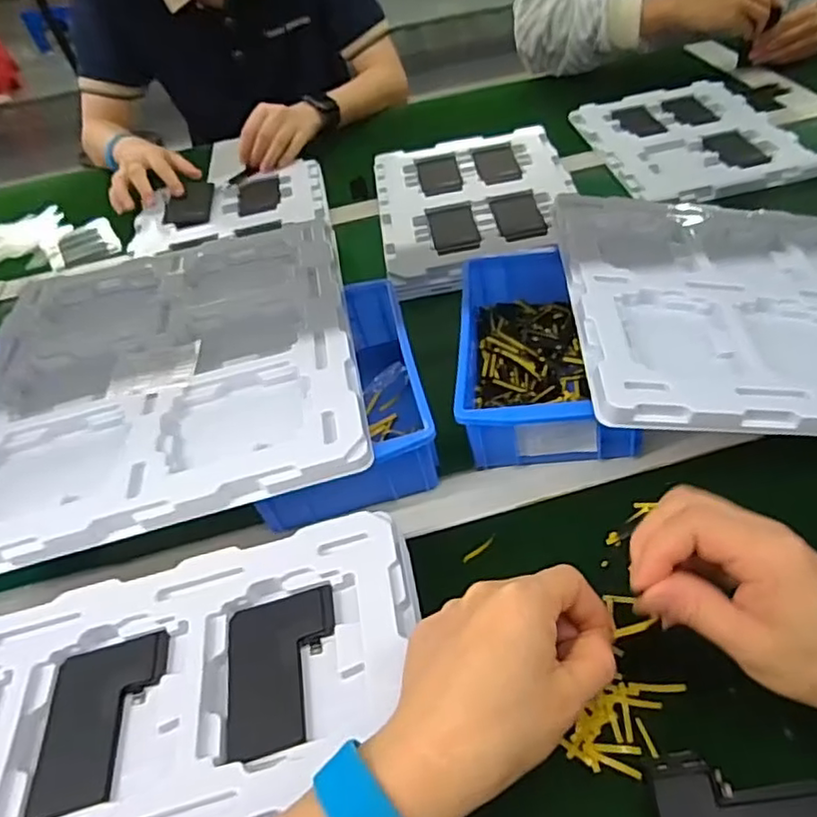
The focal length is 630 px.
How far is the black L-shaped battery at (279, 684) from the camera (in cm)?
33.3
